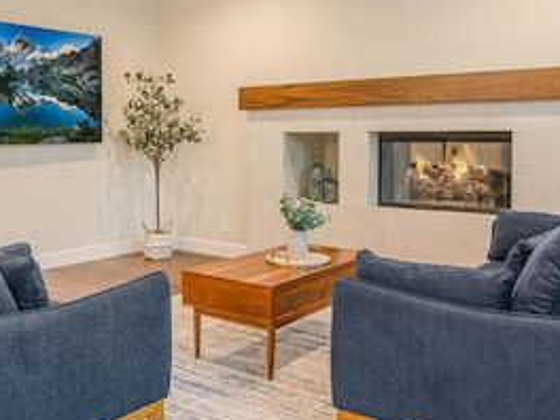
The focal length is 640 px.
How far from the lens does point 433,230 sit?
4.92 metres

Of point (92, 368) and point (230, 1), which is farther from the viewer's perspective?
point (230, 1)

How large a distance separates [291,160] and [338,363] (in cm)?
364

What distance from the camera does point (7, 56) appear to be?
4.98m

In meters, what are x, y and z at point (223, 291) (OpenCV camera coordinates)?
(-0.29, 0.40, 3.31)

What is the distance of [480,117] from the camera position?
15.5ft

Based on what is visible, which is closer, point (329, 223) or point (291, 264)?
point (291, 264)

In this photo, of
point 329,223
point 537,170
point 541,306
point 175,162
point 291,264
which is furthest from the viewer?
point 175,162

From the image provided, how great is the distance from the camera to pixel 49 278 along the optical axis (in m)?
5.21

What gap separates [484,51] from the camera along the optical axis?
15.6 feet

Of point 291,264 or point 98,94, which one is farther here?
point 98,94

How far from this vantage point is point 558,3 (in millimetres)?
4445

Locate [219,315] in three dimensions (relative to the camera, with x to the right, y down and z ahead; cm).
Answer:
(-32, 52, 333)

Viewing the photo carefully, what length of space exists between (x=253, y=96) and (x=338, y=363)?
3.80 meters

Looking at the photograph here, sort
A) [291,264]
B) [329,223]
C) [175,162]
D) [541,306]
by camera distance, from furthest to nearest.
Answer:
[175,162] → [329,223] → [291,264] → [541,306]

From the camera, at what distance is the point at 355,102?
17.0 feet

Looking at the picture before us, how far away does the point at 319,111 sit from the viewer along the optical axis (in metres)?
5.46

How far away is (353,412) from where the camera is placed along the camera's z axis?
2.34 meters

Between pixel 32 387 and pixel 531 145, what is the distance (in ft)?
12.2

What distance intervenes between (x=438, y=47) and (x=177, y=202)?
10.0 feet

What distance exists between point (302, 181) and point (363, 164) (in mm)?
889

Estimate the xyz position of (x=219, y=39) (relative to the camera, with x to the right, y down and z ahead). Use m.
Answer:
(-0.60, -1.68, 6.12)

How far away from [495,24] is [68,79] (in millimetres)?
3560
